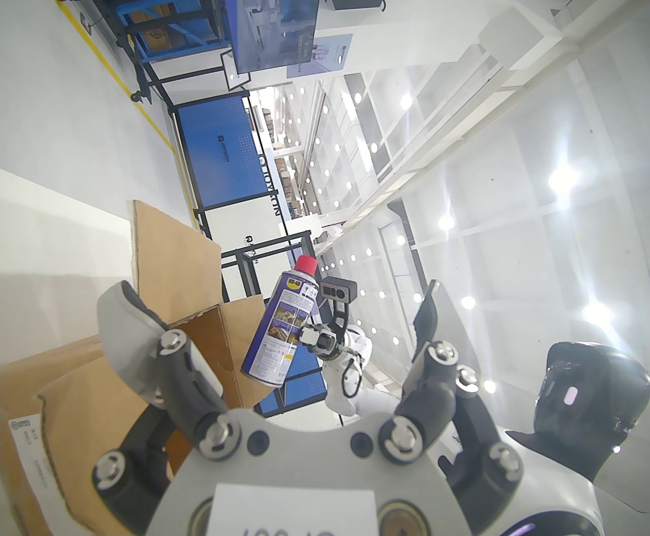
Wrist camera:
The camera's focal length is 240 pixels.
[request] Which one's further back, point 428,421 or point 313,209? Answer in JSON.
[reply] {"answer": "point 313,209"}
[request] Which one's further back, point 519,24 or point 351,202? Answer in JSON.
[reply] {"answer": "point 351,202"}
[request] Which one's further back, point 296,28 or point 151,388? Answer in JSON.
[reply] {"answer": "point 296,28"}
